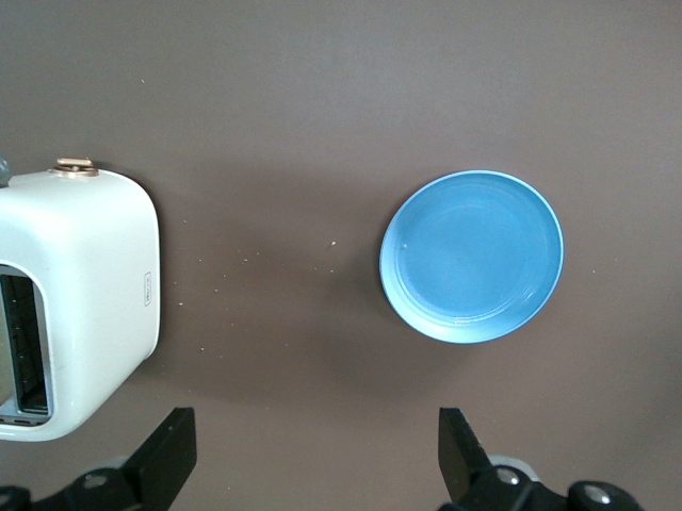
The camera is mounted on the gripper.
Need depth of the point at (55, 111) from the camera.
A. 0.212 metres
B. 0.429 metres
B
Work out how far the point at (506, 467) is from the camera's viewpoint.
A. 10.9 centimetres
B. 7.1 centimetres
A
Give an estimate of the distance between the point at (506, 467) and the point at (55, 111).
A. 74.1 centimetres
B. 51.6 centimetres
B
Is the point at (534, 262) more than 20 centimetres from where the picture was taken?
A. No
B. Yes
B
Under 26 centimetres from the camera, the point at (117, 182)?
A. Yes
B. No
B
